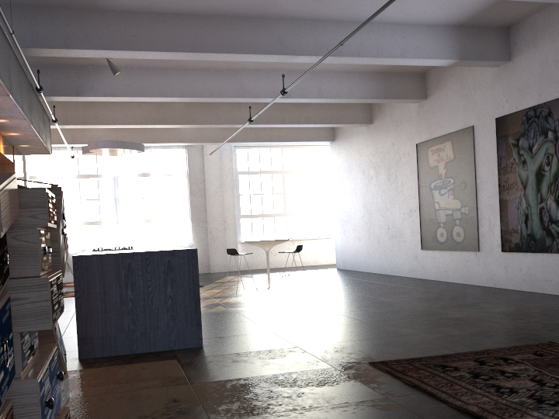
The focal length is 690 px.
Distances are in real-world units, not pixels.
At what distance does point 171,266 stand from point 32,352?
14.6 feet

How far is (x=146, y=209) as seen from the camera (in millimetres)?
20282

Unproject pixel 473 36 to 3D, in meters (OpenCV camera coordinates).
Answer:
(2.87, -2.56, 10.14)

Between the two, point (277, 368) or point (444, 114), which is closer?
point (277, 368)

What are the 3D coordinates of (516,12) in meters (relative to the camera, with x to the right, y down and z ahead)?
(3.30, -2.75, 9.51)

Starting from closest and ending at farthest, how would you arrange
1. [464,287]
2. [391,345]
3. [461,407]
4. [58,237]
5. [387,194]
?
[58,237] < [461,407] < [391,345] < [464,287] < [387,194]

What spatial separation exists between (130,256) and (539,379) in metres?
3.89

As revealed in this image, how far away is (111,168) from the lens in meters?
20.0

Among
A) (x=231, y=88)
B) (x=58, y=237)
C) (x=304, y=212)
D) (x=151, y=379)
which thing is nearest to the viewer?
(x=58, y=237)

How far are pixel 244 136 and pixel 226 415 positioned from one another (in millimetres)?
14396

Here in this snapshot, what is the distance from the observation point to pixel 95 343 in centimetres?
649

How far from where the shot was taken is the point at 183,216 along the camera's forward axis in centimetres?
2033

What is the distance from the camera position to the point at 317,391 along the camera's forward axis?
452 centimetres

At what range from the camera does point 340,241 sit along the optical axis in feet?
60.7

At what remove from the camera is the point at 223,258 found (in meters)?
20.5

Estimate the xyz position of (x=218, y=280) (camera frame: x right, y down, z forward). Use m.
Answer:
(-1.46, 1.72, 16.71)

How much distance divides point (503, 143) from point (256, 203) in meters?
11.5

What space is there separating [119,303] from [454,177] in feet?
24.1

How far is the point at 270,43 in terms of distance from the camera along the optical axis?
9.42 m

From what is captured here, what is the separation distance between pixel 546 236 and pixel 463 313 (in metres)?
2.41

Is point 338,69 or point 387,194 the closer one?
point 338,69

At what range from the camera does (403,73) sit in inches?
512
